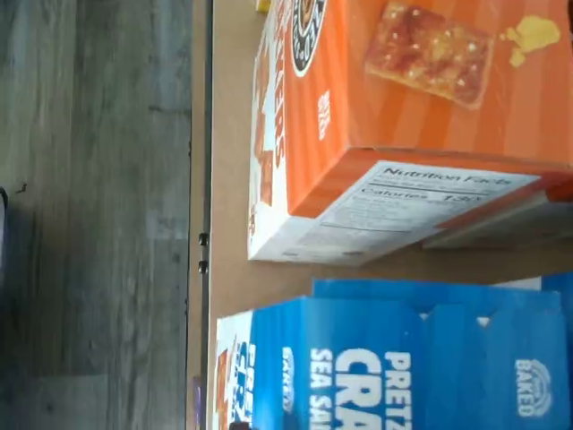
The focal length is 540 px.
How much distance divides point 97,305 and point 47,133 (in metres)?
0.34

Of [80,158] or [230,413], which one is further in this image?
[80,158]

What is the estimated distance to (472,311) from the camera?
5.19 inches

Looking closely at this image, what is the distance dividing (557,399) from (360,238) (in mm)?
127

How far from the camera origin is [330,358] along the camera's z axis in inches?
4.82

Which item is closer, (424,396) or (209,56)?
(424,396)

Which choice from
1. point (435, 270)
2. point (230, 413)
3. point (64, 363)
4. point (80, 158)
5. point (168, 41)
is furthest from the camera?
point (168, 41)

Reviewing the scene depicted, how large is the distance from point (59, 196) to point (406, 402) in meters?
1.01

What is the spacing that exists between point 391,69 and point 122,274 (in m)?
0.94

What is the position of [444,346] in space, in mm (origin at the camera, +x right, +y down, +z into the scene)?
(35, 28, 127)

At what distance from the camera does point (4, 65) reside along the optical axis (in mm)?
1051

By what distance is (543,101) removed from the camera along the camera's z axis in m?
0.15

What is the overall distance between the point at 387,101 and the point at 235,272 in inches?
8.33

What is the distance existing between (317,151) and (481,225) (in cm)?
15.8

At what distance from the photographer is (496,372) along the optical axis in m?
0.13

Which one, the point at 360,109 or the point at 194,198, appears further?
the point at 194,198

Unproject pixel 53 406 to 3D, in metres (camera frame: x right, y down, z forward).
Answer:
(-0.416, 0.313, 0.940)

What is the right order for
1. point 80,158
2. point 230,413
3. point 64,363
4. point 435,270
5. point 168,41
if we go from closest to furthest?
point 230,413 → point 435,270 → point 64,363 → point 80,158 → point 168,41

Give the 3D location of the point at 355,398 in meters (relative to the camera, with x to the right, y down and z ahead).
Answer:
(0.014, 0.039, 0.121)

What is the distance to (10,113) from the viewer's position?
103.4 centimetres

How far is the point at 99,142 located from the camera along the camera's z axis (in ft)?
3.47

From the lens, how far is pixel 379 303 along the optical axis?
127 mm

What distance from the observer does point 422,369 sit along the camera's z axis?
125mm
